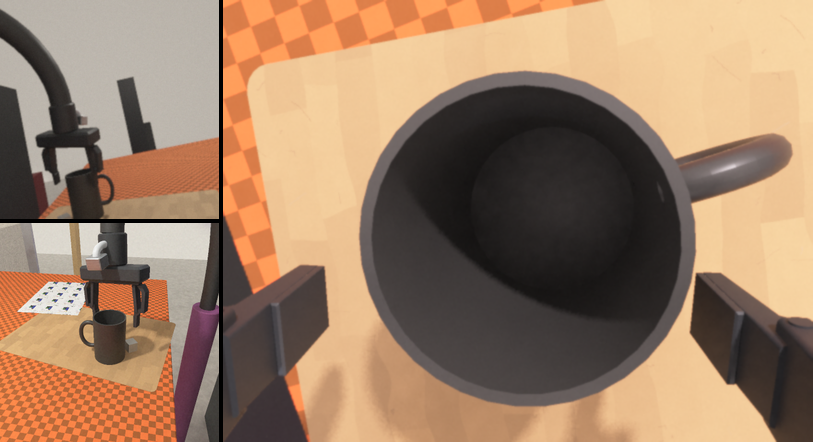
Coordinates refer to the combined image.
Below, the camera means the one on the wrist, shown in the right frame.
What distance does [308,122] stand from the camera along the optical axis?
22.6 centimetres

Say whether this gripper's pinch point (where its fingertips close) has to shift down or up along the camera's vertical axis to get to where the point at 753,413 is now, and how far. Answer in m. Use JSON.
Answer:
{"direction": "down", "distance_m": 0.060}

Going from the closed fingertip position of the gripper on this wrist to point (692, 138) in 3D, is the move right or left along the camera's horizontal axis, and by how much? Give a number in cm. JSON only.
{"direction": "right", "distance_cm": 7.4}

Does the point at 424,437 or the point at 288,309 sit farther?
the point at 424,437

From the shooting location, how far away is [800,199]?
0.202 meters

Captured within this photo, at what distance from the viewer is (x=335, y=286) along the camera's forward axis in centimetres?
23.2

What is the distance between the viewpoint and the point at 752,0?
7.77 inches

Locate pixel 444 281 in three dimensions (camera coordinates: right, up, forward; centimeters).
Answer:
(-2.3, -1.9, 15.6)

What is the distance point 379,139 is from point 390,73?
0.096 ft

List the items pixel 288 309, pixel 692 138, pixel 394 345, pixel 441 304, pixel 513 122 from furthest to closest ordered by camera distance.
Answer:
pixel 394 345 > pixel 692 138 > pixel 513 122 > pixel 441 304 > pixel 288 309

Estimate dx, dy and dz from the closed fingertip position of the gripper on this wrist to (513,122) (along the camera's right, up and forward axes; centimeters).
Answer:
(0.1, 5.5, 3.5)

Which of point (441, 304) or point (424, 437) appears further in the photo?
point (424, 437)

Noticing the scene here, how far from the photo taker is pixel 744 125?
0.202 meters

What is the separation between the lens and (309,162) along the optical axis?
0.228 metres

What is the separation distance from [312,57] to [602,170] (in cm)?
13.7

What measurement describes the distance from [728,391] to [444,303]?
13.9 cm

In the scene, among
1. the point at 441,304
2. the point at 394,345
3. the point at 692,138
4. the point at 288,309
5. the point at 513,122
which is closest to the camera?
the point at 288,309

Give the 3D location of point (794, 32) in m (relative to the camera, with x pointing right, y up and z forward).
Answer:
(0.108, 0.074, 0.196)

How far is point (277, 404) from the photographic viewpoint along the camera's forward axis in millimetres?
710

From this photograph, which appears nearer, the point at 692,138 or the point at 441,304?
the point at 441,304

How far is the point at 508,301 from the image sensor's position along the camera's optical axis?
0.606 ft

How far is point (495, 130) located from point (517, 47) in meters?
0.057

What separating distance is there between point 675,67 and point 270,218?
19.1 cm

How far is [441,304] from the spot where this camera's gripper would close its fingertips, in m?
0.021

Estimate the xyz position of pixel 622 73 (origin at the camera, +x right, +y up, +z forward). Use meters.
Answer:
(0.043, 0.061, 0.206)

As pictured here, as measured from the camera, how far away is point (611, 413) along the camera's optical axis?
0.221 metres

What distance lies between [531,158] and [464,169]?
0.036 metres
